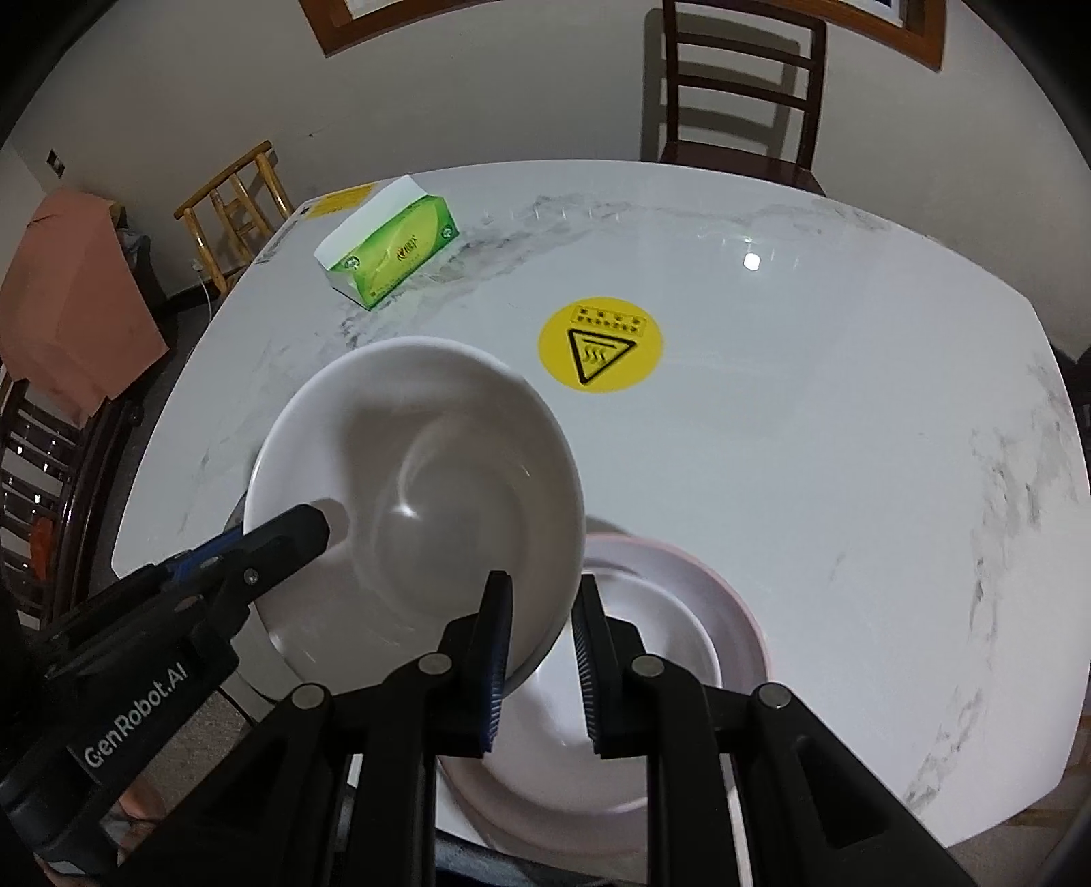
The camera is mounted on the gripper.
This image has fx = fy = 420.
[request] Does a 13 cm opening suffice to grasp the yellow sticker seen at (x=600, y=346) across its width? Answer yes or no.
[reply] Yes.
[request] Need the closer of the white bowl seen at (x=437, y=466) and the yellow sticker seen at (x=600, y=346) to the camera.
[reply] That's the white bowl.
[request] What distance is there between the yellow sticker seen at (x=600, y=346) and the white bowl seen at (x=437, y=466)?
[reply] Roughly 8.0 in in a straight line.
